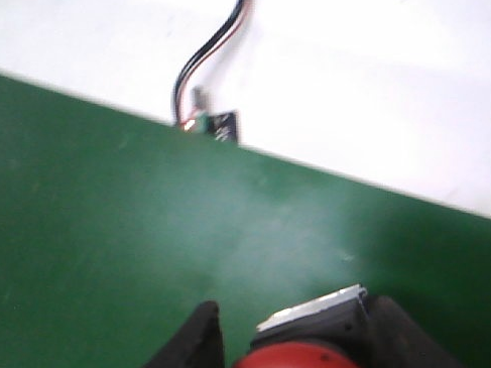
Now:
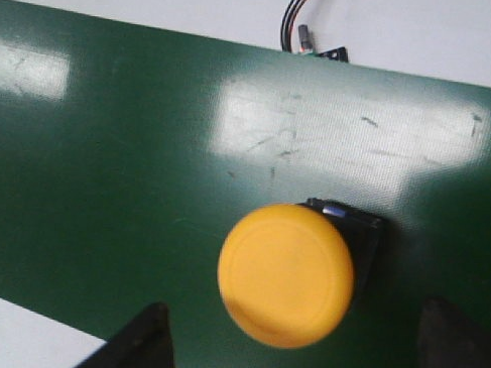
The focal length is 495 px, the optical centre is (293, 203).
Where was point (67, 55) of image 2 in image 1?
out of view
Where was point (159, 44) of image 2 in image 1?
[39, 107]
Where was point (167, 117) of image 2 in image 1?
[41, 177]
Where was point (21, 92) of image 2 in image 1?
out of view
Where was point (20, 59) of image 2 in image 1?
out of view
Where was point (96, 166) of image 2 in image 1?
out of view
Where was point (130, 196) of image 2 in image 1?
out of view
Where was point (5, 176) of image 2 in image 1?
out of view
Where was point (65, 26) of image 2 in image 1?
out of view
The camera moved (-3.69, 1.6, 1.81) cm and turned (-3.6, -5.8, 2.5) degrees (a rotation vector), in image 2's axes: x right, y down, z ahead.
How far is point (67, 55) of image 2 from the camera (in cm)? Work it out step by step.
Match in image 1: out of view, so can't triangulate
Depth by eye ≈ 24.2 cm
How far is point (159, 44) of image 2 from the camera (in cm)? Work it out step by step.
Match in image 1: (39, 107)
Lens distortion: small
Corrected for the turn = (39, 107) rotated by (3.6, 5.8, -2.5) degrees = (92, 89)
Shift in x = 92 - 159 = -67 px
Pixels from centre = 92 - 293 = -201 px
Depth = (focal length · move right - pixels from centre · move ahead) / shift = (495 · (-3.69) - (-201) · 1.81) / (-67) = (-1826.55 - (-363.81)) / (-67) = -1462.74 / (-67) = 21.8 cm
